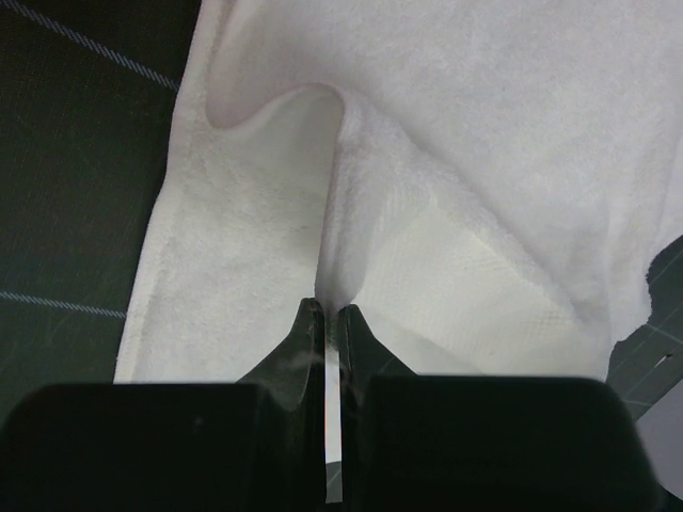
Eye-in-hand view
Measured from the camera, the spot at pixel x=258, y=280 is 0.217 metres away.
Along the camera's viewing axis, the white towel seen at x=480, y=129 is 0.207 metres out.
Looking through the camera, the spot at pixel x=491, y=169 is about 0.222 metres away.
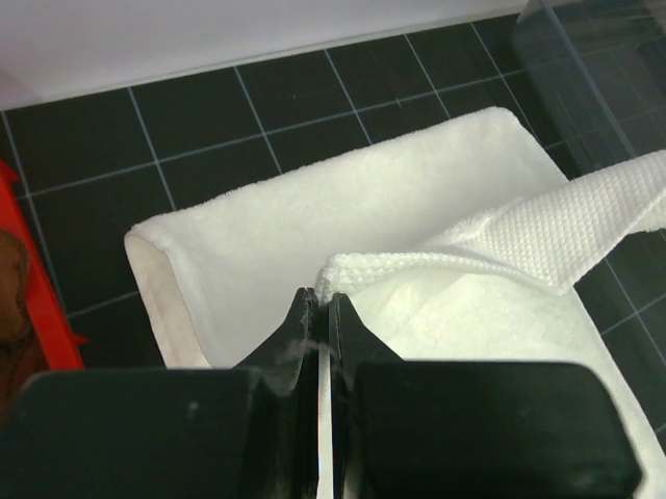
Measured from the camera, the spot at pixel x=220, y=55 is 0.415 metres away.
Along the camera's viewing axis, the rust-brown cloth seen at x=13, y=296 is 0.245 metres out.
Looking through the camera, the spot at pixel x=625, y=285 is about 0.461 metres away.
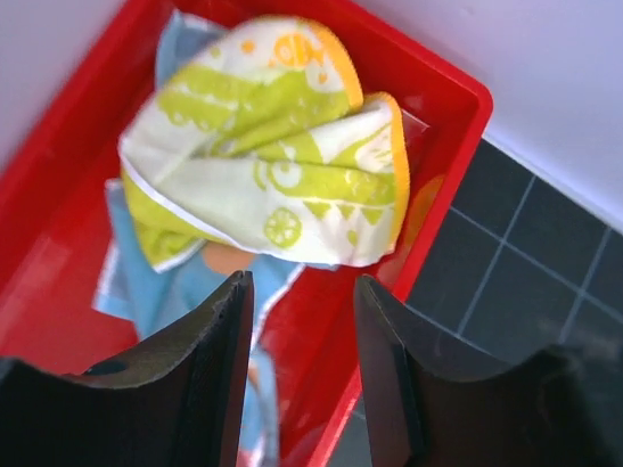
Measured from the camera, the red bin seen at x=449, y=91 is 0.387 metres away.
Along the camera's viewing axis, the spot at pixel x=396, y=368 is 0.079 metres out.
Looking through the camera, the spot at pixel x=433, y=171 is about 0.387 metres away.
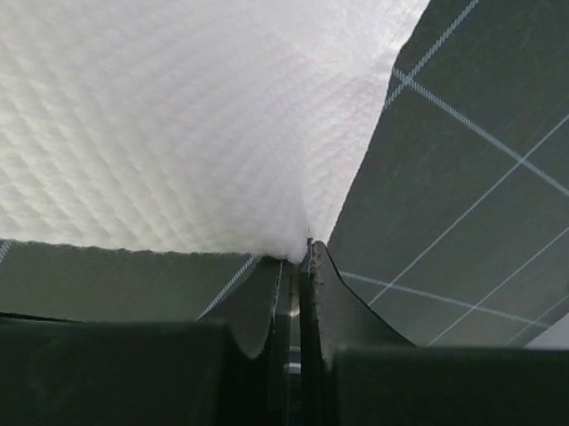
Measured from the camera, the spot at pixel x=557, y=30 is 0.203 metres away.
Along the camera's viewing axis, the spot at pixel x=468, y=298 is 0.361 metres out.
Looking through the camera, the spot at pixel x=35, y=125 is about 0.092 metres away.
